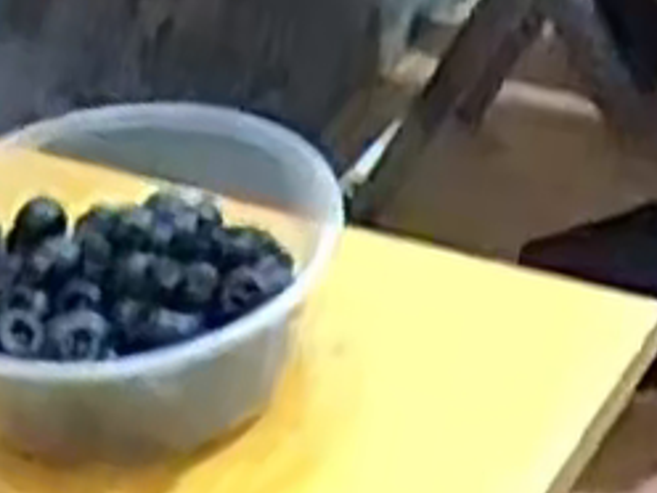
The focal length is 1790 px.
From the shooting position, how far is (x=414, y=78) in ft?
5.919

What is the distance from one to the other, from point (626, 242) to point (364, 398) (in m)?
0.637

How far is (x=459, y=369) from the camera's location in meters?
0.606

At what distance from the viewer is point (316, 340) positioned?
60.0cm

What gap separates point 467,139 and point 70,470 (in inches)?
47.96

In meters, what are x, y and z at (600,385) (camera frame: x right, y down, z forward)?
(0.088, 0.046, 0.601)

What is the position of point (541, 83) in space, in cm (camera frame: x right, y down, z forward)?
(19.4, -14.9, 167.5)

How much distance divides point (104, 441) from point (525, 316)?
0.498 ft

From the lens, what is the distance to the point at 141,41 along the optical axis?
5.701ft

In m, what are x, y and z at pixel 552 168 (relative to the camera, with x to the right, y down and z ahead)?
(0.214, -0.075, 1.762)

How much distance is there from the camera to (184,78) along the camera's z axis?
1774 mm

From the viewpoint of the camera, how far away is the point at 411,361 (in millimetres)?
605

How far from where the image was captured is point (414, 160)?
5.724 ft

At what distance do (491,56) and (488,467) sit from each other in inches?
42.98

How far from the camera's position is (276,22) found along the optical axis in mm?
1729

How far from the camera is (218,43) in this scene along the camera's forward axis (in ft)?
5.726

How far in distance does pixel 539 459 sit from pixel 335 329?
0.258ft
